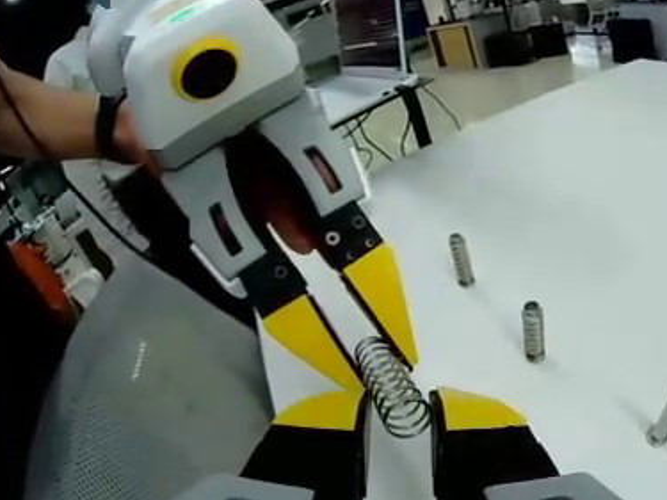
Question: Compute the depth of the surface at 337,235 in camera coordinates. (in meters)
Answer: The distance from the camera to the surface at 337,235 is 0.149 meters.

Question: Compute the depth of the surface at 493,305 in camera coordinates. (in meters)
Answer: The distance from the camera to the surface at 493,305 is 0.320 meters.

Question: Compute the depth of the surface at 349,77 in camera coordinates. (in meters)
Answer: The distance from the camera to the surface at 349,77 is 0.790 meters.

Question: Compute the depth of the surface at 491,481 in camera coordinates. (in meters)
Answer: The distance from the camera to the surface at 491,481 is 0.061 meters.

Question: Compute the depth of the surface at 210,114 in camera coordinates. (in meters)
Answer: The distance from the camera to the surface at 210,114 is 0.142 meters.

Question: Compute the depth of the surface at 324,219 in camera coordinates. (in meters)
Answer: The distance from the camera to the surface at 324,219 is 0.151 meters.

